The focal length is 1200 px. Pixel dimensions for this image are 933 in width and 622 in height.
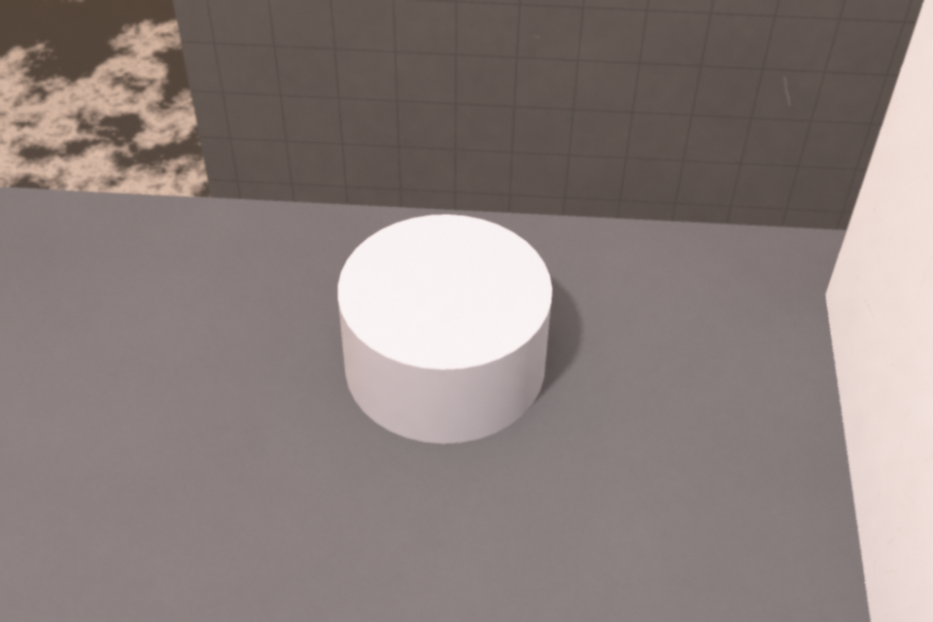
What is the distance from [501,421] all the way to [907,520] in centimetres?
7.2

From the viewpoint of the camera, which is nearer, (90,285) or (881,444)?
(881,444)

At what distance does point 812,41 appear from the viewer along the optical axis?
0.63m

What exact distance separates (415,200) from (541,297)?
522 millimetres

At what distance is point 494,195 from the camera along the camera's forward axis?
28.47 inches

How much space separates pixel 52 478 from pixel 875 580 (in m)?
0.14

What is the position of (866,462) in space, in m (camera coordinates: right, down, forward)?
(0.068, 0.026, 0.205)

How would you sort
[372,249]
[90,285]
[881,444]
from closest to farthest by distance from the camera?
[881,444] → [372,249] → [90,285]

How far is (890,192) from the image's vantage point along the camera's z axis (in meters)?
0.20

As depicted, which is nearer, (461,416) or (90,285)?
(461,416)

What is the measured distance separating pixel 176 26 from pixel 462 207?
774 millimetres

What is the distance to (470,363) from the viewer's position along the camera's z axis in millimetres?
204

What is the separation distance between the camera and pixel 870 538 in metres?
0.20

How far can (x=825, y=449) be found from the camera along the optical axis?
218 mm

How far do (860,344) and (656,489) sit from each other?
0.04 meters

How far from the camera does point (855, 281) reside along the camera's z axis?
222 millimetres

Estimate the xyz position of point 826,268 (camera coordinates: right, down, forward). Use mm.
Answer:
(75, -9, 250)

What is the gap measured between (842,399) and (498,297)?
0.07 metres

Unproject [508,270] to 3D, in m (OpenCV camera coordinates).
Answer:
(0.008, -0.007, 0.219)

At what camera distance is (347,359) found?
21.9cm

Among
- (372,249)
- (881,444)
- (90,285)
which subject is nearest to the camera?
(881,444)

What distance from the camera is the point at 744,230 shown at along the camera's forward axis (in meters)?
0.26
